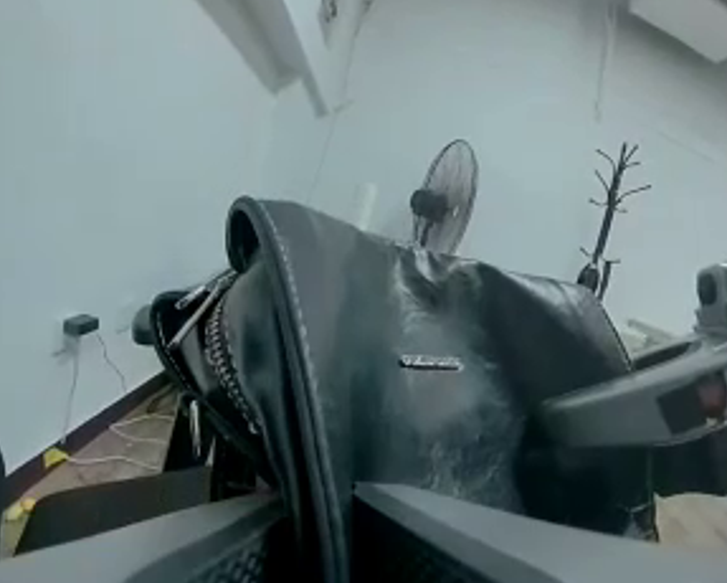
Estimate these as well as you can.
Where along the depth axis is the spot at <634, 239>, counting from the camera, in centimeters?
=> 237.8 cm
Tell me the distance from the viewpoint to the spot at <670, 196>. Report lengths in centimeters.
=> 234.0 cm
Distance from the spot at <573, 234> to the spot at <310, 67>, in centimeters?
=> 189.1 cm
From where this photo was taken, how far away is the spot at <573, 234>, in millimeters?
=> 2370 mm
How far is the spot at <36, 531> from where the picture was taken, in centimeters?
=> 26.4 cm
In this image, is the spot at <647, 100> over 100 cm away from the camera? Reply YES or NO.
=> YES
